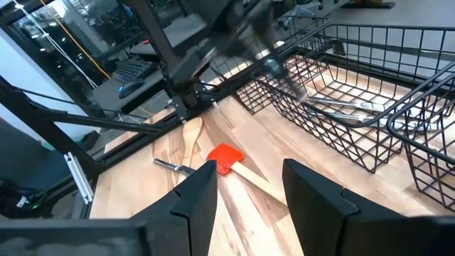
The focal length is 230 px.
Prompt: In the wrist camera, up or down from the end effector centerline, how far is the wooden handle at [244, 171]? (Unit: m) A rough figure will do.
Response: down: 0.18

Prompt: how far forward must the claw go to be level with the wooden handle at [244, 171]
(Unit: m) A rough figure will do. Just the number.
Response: 0.29

